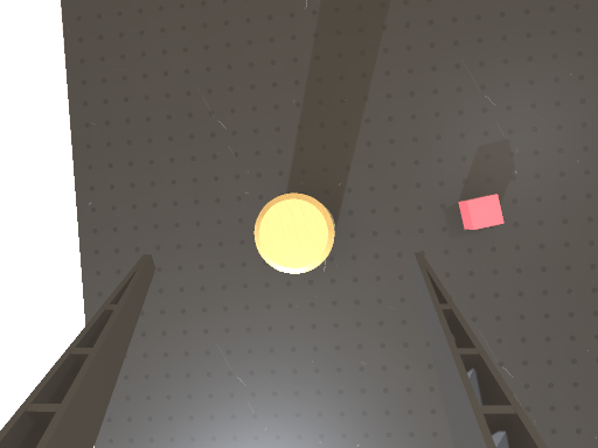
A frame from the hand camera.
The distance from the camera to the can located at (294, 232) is 0.265 m.
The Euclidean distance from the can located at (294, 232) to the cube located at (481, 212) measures 0.188 m.
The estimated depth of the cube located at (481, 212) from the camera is 0.359 m.
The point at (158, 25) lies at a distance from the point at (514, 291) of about 0.430 m.
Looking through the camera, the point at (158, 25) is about 0.409 m away.
